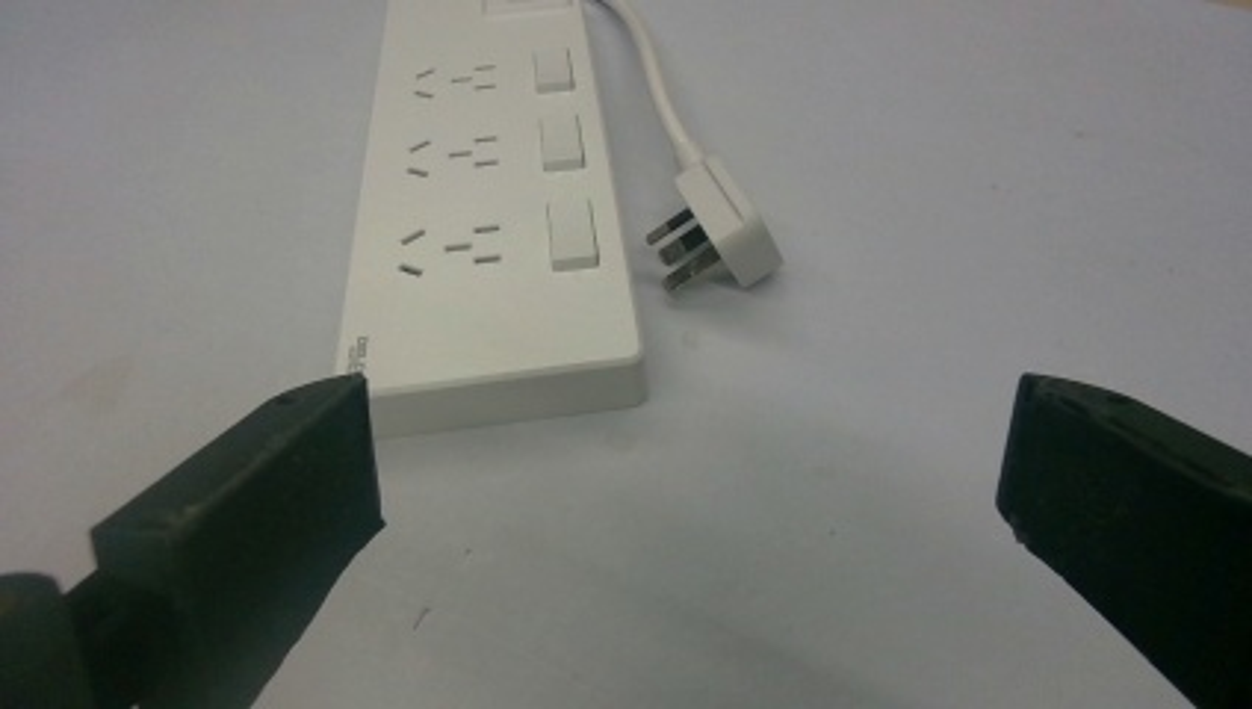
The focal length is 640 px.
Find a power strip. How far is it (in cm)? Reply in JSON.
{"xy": [488, 335], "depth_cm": 18.1}
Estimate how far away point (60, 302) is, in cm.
22.3
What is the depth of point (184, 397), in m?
0.200
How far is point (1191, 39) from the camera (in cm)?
29.0
